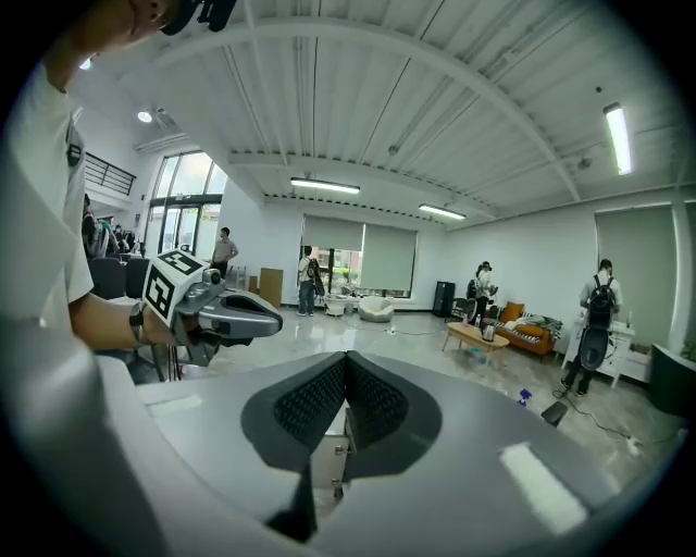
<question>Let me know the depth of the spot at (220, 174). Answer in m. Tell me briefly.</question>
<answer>Close to 3.95m.</answer>
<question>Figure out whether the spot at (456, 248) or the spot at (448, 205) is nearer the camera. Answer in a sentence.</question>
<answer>The spot at (448, 205) is closest.</answer>
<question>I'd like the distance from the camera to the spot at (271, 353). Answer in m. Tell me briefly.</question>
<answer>Looks like 1.98m.</answer>
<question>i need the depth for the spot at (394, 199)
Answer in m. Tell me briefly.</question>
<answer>Looks like 3.72m.</answer>
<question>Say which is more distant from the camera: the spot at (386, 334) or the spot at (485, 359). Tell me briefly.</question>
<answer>the spot at (386, 334)</answer>
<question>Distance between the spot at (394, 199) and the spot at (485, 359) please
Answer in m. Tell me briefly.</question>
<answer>approx 3.76m</answer>
